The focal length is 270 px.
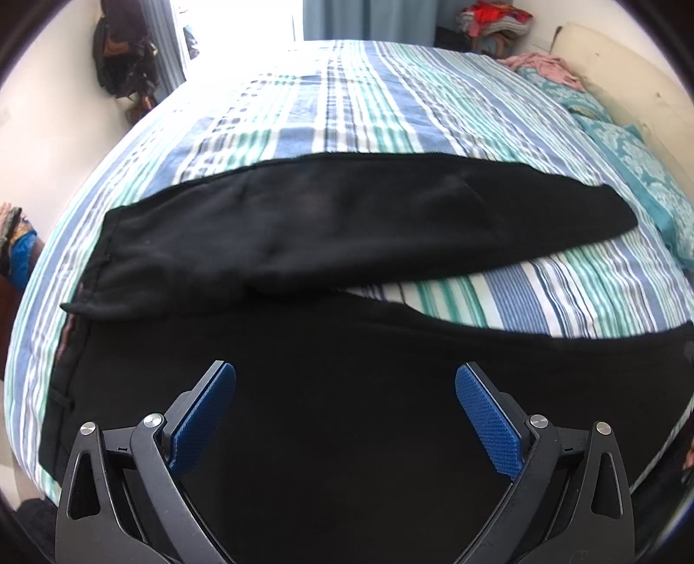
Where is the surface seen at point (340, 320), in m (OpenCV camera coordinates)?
(-0.001, 0.022, 0.170)

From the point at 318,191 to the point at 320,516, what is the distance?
26.1 centimetres

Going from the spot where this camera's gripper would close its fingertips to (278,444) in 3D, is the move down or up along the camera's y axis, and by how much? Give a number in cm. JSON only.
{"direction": "down", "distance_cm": 5.5}

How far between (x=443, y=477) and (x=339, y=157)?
1.043ft

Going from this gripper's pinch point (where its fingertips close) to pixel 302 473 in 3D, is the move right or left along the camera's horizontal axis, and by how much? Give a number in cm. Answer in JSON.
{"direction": "left", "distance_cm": 2.2}

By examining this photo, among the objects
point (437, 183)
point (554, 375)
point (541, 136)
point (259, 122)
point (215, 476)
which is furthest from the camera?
point (541, 136)

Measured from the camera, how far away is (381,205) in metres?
0.238

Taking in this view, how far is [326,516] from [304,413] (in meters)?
0.065

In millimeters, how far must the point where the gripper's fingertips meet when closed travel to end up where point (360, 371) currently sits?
31

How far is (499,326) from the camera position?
0.178m

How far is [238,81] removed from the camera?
1.812 ft

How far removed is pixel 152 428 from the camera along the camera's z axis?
0.059m

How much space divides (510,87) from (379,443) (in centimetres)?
118.4

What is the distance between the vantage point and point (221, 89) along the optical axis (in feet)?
1.737

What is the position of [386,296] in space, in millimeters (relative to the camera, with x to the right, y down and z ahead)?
(32, 7, 191)

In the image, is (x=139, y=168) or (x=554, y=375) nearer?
(x=554, y=375)

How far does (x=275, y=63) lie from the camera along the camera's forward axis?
2.164ft

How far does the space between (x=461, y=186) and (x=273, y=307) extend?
235 mm

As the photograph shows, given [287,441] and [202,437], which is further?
[287,441]

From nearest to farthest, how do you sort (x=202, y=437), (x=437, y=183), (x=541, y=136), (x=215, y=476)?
(x=202, y=437) < (x=215, y=476) < (x=437, y=183) < (x=541, y=136)

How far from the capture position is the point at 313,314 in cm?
17.2

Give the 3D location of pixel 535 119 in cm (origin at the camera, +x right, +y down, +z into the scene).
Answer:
(55.8, -48.2, 50.0)

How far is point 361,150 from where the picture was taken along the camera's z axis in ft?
1.022

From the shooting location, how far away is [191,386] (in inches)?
5.61

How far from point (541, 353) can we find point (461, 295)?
0.082 m

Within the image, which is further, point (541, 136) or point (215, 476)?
point (541, 136)

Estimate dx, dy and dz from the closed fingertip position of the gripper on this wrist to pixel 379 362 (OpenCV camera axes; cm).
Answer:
(2.3, 1.1, 2.6)
